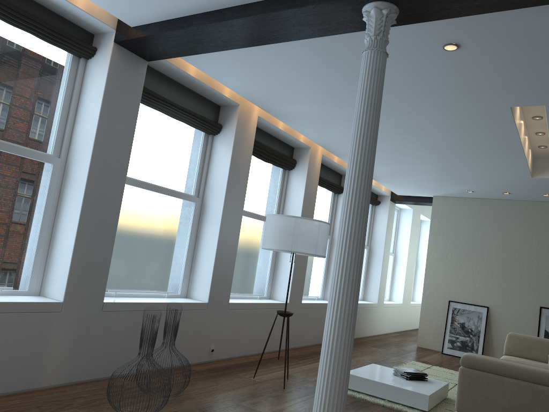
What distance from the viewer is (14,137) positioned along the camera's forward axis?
3789 mm

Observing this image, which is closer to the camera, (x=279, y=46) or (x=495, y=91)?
(x=279, y=46)

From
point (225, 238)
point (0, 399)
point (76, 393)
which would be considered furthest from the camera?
point (225, 238)

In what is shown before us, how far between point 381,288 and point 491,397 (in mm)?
6359

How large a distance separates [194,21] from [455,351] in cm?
762

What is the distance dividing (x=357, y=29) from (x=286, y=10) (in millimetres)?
510

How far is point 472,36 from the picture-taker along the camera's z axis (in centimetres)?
333

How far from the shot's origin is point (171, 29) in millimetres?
3712

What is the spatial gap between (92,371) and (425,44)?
3809 mm

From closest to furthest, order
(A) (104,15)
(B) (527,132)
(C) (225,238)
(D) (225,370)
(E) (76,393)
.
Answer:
(E) (76,393)
(A) (104,15)
(D) (225,370)
(C) (225,238)
(B) (527,132)

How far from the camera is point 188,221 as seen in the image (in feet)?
18.0

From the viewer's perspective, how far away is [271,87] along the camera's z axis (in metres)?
4.90

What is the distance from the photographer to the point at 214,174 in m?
5.64

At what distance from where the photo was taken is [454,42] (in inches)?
136

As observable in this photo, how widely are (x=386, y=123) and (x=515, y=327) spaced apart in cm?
520

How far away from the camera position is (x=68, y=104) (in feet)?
13.6

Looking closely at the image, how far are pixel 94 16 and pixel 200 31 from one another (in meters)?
0.97

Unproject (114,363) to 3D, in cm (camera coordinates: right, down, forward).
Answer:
(-145, 143, 430)

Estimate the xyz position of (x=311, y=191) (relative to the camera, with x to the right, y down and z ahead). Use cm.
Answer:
(56, -23, 726)

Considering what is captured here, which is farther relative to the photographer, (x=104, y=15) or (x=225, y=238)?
(x=225, y=238)

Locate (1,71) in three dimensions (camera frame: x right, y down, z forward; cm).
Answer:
(-211, -104, 367)

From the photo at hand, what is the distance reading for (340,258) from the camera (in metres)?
2.76

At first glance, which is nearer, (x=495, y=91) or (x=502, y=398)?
(x=502, y=398)
